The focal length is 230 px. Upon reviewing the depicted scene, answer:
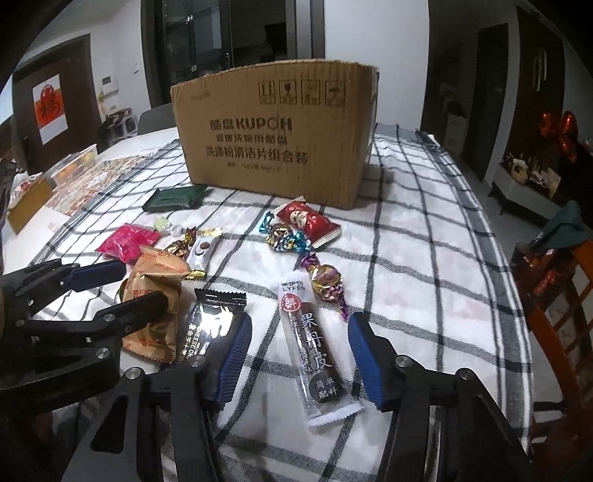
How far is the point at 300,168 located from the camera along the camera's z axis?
220mm

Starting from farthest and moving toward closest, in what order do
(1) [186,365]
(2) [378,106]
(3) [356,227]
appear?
(2) [378,106], (3) [356,227], (1) [186,365]

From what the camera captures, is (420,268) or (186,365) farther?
(420,268)

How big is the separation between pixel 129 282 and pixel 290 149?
0.612ft

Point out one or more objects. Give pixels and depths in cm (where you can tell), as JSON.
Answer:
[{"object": "red pillow pack", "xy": [308, 223], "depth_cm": 20.0}, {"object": "black glossy cheese-cracker sachet", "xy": [211, 326], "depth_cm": 13.9}, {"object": "long clear-and-brown fruit-leather stick pack", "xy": [315, 349]}]

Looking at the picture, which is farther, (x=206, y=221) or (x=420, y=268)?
(x=206, y=221)

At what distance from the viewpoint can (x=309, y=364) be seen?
0.385ft

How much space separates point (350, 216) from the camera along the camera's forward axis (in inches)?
9.17

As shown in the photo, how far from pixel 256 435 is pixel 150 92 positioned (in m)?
2.365

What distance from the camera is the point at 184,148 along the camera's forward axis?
256mm

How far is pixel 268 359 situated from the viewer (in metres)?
0.133

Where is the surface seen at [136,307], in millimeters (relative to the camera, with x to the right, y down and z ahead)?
(-95, 30, 106)

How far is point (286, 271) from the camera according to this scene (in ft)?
0.605

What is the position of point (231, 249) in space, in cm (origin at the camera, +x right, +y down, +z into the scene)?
(-6.3, -0.5, 20.4)

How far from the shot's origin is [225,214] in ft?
0.800

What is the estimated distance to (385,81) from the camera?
95.5 cm

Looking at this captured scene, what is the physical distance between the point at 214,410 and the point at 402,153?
0.461m

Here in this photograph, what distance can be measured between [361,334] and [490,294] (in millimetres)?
157
